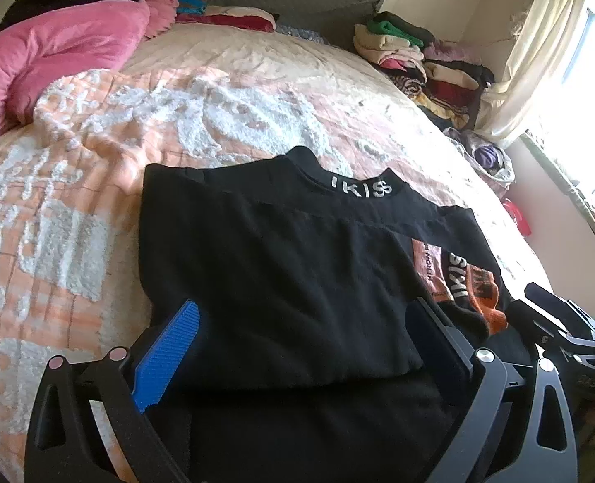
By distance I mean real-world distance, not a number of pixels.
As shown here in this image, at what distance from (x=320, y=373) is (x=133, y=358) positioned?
9.1cm

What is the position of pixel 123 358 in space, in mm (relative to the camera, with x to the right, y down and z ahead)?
(-57, 39, 62)

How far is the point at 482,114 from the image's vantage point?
1.264 meters

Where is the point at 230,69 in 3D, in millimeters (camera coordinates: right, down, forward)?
(-154, -392, 471)

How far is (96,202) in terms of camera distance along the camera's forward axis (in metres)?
0.158

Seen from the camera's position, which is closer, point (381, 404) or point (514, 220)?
point (381, 404)

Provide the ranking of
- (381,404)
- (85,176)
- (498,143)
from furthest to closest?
(498,143) → (85,176) → (381,404)

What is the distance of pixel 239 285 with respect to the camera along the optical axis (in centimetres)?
14.4

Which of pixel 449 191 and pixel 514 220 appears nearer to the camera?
pixel 449 191

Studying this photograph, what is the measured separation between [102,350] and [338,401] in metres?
0.143

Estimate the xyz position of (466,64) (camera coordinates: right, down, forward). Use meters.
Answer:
(1.202, -1.245, 1.172)

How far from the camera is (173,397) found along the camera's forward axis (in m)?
0.098

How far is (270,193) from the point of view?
21.4 cm

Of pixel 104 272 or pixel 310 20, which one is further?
pixel 310 20

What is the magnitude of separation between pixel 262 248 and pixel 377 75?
1.209 metres

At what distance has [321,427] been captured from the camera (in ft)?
0.375

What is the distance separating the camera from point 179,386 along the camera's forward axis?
100 mm

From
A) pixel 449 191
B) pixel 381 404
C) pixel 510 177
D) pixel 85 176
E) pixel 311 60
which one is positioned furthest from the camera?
pixel 510 177

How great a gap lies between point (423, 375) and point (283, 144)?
0.289 meters

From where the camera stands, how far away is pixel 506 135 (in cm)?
111.4

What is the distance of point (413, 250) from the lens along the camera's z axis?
0.750ft

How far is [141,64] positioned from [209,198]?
1.742ft

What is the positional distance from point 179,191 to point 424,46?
179.5 centimetres
